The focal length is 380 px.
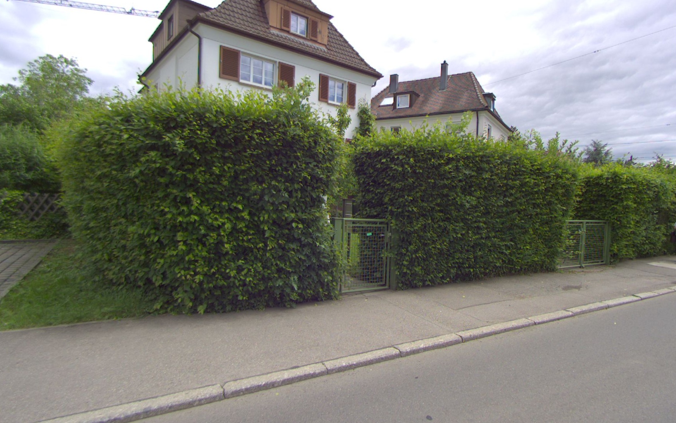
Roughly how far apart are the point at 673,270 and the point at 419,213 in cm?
759

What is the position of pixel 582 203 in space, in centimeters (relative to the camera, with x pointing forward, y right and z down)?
(1094, 705, -23)

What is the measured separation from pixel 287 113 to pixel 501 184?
4.58 metres

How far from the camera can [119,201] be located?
5065 mm

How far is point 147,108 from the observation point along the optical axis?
4.64 meters

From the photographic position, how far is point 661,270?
9516 mm

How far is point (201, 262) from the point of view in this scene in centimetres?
478

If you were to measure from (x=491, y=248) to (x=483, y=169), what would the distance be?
1605 mm

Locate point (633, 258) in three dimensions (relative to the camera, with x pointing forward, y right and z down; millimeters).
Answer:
(10743, 8368, 1267)

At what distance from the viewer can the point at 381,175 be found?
22.1ft

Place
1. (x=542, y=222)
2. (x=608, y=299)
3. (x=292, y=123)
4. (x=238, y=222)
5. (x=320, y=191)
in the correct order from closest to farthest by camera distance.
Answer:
1. (x=238, y=222)
2. (x=292, y=123)
3. (x=320, y=191)
4. (x=608, y=299)
5. (x=542, y=222)

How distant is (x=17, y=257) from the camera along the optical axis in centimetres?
761

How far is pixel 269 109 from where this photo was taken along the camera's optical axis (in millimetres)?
5015

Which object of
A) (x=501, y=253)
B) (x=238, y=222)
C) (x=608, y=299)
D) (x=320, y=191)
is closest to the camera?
(x=238, y=222)

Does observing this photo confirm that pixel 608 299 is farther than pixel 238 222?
Yes

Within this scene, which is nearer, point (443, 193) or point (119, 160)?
point (119, 160)

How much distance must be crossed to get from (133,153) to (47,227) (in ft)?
24.6

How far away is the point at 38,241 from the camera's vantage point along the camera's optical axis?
373 inches

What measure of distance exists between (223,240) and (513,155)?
5838mm

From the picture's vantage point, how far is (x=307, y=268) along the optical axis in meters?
5.50

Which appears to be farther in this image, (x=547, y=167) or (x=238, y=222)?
(x=547, y=167)

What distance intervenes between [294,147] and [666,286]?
813 cm

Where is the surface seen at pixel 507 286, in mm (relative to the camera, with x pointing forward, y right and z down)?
(6971, 3110, 1328)
